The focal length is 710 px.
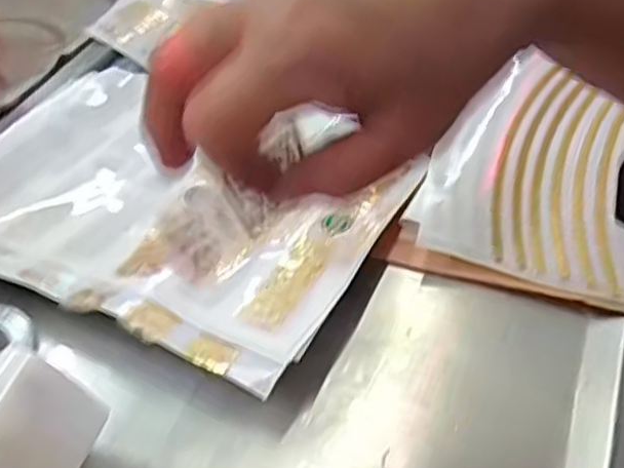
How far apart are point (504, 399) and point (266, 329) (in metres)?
0.13

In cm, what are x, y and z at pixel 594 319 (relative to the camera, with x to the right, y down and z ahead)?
(15.6, 4.7, 38.9)

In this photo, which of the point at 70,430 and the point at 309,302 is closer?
the point at 70,430

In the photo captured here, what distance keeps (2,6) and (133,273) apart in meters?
0.42

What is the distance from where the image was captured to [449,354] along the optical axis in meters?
0.40

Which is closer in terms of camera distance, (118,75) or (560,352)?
(560,352)

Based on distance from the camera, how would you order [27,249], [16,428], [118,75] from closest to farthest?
[16,428] < [27,249] < [118,75]

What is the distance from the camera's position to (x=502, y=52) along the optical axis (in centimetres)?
21.5

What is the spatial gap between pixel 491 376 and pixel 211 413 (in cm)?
15.1

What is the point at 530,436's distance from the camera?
0.36 metres

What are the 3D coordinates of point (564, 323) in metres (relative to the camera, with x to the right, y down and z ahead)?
(0.141, 0.050, 0.394)

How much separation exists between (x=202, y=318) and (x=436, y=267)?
5.50 inches

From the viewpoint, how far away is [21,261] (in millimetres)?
464

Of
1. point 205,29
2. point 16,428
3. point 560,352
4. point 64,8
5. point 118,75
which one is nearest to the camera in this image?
point 205,29

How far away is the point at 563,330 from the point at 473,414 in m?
0.07

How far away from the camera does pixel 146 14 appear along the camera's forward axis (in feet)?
2.19

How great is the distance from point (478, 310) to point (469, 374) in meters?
0.04

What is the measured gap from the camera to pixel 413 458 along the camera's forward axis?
1.190 feet

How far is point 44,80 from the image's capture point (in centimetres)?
61.5

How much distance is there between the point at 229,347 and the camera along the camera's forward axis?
0.39 meters

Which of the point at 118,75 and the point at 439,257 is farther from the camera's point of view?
the point at 118,75

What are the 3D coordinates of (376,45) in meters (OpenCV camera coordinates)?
(0.018, -0.054, 0.200)

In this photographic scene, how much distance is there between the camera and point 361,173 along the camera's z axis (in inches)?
9.06
